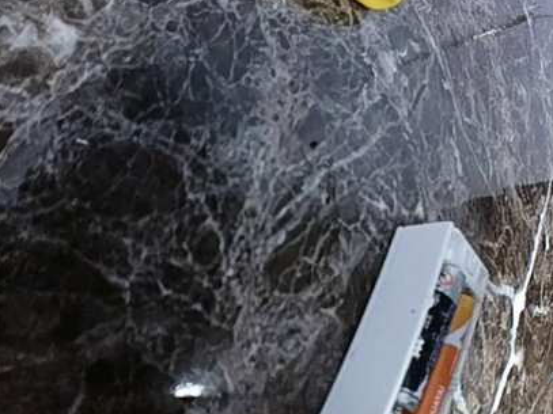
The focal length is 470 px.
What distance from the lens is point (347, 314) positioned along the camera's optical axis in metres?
0.127

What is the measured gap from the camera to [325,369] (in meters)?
0.120

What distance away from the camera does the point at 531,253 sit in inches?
8.61

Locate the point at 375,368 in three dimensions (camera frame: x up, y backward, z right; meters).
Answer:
(-0.042, -0.114, 0.026)

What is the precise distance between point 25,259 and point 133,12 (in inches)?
2.34

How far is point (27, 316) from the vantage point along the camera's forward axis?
0.076 meters

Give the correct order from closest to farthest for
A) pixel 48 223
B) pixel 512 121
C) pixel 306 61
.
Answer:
pixel 48 223 → pixel 306 61 → pixel 512 121

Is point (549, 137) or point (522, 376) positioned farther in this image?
point (549, 137)

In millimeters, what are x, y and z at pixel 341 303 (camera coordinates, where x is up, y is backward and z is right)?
(-26, -126, 18)

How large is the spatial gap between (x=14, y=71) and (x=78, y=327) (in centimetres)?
5.2

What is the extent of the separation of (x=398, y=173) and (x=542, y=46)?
0.232 meters

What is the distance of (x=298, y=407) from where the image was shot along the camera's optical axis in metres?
0.112

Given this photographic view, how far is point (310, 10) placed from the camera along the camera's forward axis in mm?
134

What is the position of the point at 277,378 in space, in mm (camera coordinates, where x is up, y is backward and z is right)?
(-42, -110, 0)

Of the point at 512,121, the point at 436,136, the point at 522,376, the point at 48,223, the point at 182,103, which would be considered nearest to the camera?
the point at 48,223

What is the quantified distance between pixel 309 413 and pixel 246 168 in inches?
2.58

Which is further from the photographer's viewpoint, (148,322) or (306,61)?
(306,61)

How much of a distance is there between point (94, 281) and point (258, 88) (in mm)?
63

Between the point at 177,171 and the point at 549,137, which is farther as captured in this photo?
the point at 549,137

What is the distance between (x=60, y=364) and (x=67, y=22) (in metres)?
0.070

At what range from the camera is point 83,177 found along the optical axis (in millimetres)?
87

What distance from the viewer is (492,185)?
19.5 centimetres

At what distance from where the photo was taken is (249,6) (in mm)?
119
